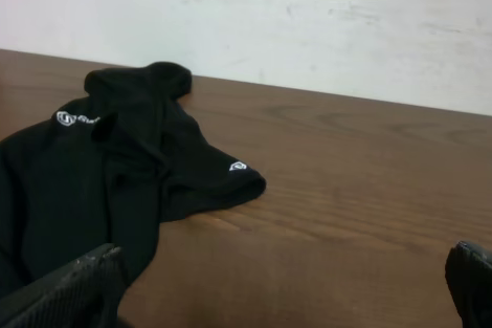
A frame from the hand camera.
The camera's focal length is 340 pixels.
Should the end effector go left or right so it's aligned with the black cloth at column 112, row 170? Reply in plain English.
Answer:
The lateral correction needed for the black cloth at column 112, row 170 is to the left.
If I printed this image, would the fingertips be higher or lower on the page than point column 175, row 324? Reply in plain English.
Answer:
The fingertips are higher in the image.
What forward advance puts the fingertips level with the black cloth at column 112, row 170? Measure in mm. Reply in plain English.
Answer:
In the pointing direction, the distance still to close between the jaws and the black cloth at column 112, row 170 is 207 millimetres.
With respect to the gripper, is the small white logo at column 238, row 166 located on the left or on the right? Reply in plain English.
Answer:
To bring the tool in line with the small white logo at column 238, row 166, nudge it left.
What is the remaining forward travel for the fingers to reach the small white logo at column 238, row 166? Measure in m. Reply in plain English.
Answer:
In the pointing direction, the distance still to close between the jaws and the small white logo at column 238, row 166 is 0.248 metres.
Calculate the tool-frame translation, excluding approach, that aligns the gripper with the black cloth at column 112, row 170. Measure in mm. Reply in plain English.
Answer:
The in-plane displacement from the gripper axis to the black cloth at column 112, row 170 amounts to 168 millimetres to the left and 97 millimetres down.
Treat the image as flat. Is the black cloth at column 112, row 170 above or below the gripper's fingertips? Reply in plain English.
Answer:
The black cloth at column 112, row 170 appears above the gripper's fingertips in the image.
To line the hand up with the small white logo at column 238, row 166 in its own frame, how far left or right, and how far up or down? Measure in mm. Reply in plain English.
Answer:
The alignment correction needed for the small white logo at column 238, row 166 in the end effector's frame is 54 millimetres to the left and 116 millimetres down.
